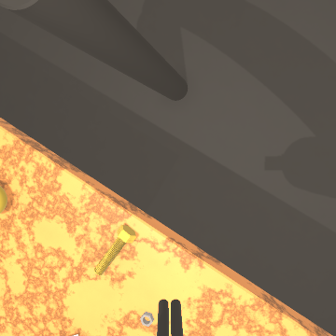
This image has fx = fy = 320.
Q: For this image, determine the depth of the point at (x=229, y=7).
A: About 45.6 inches
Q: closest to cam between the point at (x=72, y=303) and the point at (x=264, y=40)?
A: The point at (x=72, y=303)
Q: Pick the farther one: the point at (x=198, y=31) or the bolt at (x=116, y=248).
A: The point at (x=198, y=31)
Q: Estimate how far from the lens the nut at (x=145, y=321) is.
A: About 14.4 inches
